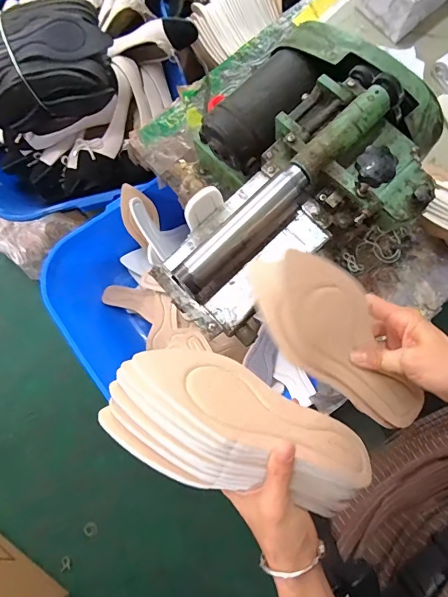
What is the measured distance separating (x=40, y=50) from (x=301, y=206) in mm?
610

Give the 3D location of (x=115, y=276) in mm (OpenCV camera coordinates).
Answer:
(-265, -56, 1000)

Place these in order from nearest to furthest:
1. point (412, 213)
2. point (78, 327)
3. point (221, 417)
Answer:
point (221, 417) → point (412, 213) → point (78, 327)

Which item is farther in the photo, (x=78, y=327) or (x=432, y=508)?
(x=78, y=327)

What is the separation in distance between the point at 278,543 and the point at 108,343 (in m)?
0.68

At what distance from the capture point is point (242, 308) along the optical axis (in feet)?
1.48

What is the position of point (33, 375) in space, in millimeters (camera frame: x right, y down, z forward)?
(-661, 270, 1434)

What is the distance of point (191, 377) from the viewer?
12.85 inches

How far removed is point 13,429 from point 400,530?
1.36 meters

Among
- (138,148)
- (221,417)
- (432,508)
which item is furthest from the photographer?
(138,148)

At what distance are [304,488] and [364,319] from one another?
156 millimetres

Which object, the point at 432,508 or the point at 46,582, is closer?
the point at 432,508

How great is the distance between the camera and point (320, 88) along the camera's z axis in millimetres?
471

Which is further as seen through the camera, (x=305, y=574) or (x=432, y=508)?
(x=432, y=508)

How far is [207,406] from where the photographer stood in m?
0.31

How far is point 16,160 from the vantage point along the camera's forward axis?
0.94 meters

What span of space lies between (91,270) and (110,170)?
9.41 inches

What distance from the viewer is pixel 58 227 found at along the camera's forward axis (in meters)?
1.31

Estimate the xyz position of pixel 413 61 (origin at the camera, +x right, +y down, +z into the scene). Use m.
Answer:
(0.366, -0.454, 0.727)

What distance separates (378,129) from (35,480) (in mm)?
1450

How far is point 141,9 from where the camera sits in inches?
34.98

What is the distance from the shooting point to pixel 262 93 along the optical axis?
20.51 inches

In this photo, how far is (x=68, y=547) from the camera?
1.30 metres
